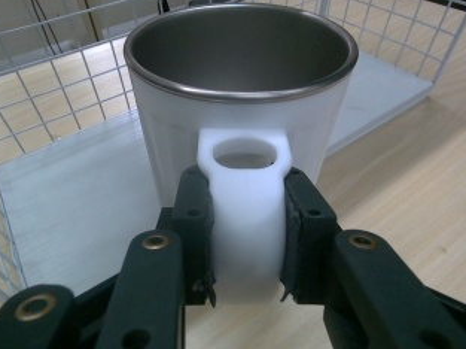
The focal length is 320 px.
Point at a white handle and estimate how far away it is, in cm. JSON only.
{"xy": [243, 157], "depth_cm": 11.1}
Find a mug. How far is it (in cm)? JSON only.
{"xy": [241, 67], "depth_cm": 19.2}
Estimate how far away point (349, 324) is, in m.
0.07
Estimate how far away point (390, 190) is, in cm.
25.0
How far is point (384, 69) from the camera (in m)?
0.34
